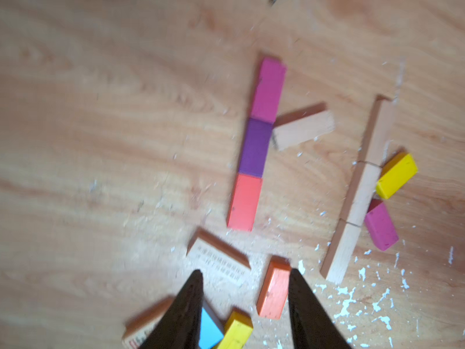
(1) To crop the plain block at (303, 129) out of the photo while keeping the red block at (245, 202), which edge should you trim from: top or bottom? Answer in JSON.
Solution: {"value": "top"}
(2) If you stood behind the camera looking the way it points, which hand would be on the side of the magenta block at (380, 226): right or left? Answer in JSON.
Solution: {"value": "right"}
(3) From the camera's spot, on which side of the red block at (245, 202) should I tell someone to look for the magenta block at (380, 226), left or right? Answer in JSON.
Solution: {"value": "right"}
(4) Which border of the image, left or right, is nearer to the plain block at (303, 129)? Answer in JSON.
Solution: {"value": "right"}
